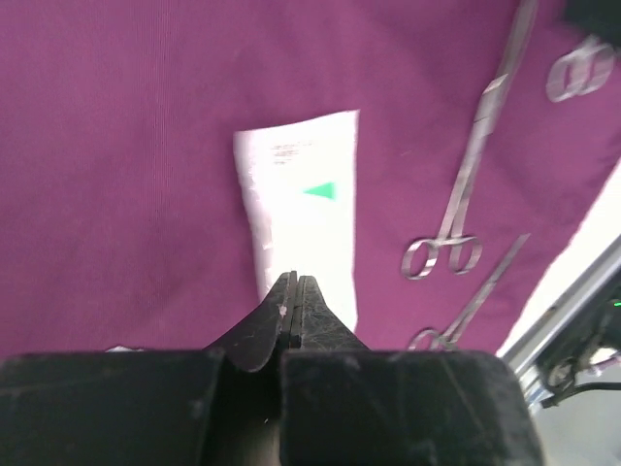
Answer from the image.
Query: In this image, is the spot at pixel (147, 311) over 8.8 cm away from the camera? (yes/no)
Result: Yes
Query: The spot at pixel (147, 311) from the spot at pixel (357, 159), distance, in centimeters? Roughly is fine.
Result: It comes to 13 cm.
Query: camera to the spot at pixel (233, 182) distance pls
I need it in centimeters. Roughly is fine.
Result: Roughly 17 cm.
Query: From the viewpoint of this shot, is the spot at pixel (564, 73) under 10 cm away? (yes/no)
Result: No
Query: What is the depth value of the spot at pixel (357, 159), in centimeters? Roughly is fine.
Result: About 20 cm from the camera.
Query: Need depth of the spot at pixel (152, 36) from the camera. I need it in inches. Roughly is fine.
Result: Its depth is about 5 in.
